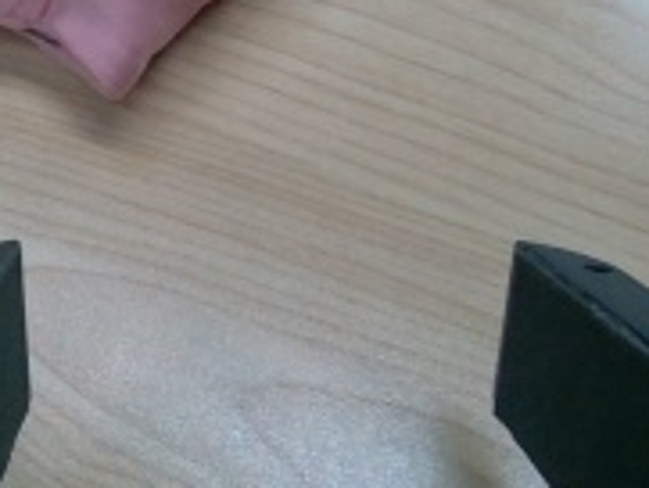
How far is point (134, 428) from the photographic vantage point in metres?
0.118

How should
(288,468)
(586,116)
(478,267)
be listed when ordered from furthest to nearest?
(586,116)
(478,267)
(288,468)

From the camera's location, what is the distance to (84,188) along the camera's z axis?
143mm

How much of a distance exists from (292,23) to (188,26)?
0.075ft

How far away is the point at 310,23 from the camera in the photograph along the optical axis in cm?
17.3

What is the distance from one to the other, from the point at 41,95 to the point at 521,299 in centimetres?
10.9

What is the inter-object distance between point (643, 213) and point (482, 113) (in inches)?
1.35

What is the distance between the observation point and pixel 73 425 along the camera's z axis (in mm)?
117

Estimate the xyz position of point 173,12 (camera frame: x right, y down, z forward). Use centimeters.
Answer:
(-3.0, -4.6, 15.3)

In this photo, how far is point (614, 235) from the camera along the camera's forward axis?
145mm

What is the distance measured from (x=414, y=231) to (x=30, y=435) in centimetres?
7.4

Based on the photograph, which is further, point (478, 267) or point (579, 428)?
point (478, 267)

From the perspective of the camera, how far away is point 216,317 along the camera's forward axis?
130mm

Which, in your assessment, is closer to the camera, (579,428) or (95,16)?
(579,428)

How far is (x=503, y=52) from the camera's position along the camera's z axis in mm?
170

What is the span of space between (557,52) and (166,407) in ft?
0.358

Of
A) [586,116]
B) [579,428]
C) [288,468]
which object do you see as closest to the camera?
[579,428]

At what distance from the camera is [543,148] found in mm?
155

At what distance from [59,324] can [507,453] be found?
2.89 inches

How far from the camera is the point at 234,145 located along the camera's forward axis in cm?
15.2

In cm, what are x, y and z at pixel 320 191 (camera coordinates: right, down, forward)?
(-0.1, -1.0, 14.6)

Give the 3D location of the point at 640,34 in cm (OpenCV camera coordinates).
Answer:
(6.4, -4.4, 17.5)

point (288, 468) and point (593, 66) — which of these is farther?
point (593, 66)
